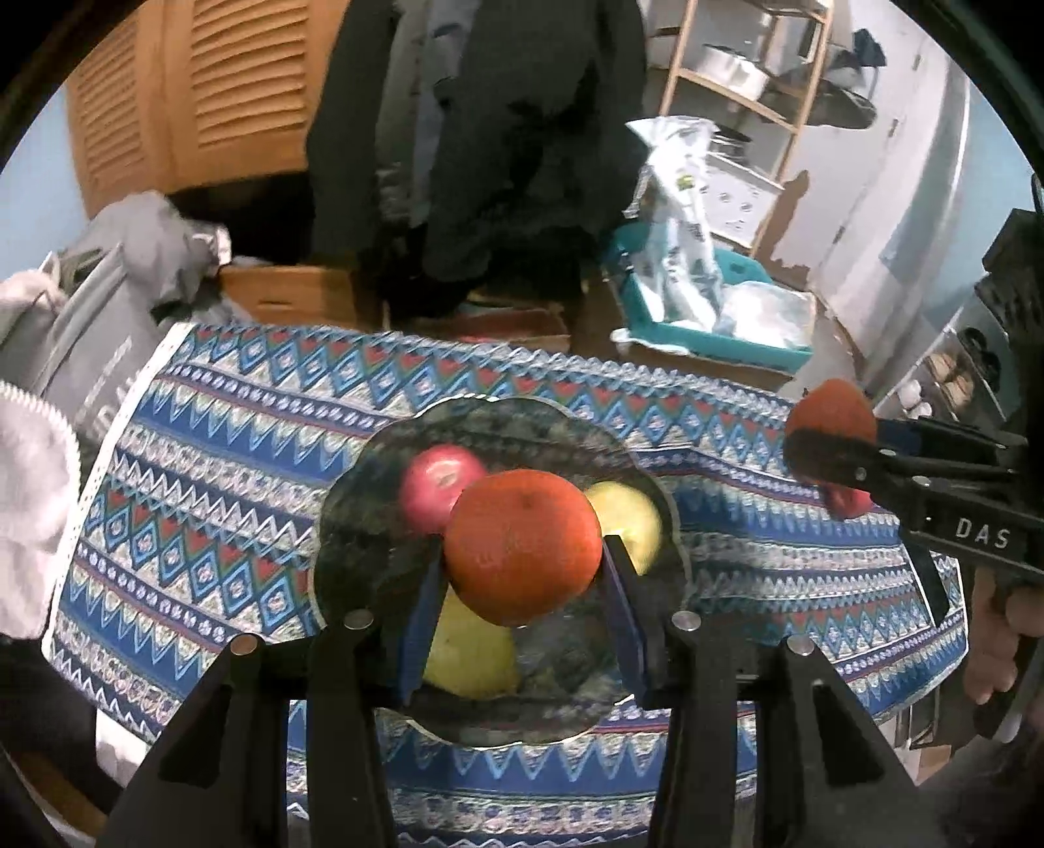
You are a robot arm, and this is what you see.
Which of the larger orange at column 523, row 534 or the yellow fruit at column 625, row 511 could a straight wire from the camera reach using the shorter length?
the larger orange
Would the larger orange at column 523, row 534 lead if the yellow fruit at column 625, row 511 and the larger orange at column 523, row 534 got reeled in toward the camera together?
yes
